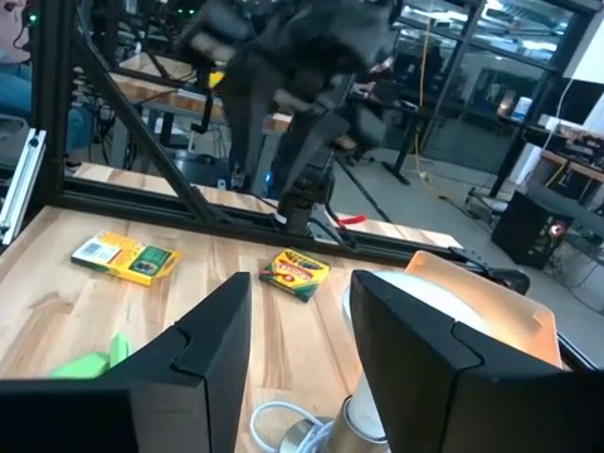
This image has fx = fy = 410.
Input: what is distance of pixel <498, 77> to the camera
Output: 467.7 cm
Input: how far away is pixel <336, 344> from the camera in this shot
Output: 47.1 cm
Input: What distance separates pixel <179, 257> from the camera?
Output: 51.6 cm
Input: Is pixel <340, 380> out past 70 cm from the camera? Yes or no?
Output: no
